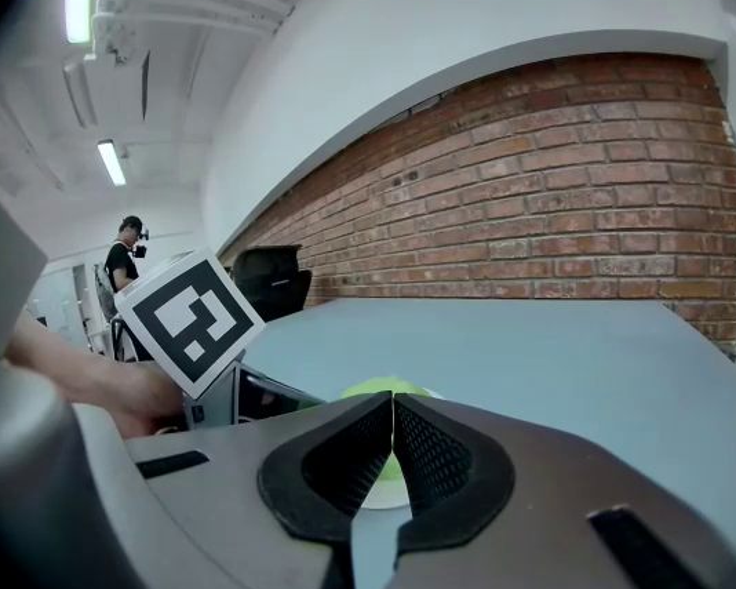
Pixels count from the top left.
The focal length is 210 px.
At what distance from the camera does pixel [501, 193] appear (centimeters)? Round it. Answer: 47
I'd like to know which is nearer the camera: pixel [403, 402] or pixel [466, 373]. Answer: pixel [403, 402]
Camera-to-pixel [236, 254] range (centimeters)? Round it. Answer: 236
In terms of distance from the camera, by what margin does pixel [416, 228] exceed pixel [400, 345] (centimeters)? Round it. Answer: 27
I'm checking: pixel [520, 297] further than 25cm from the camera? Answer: yes
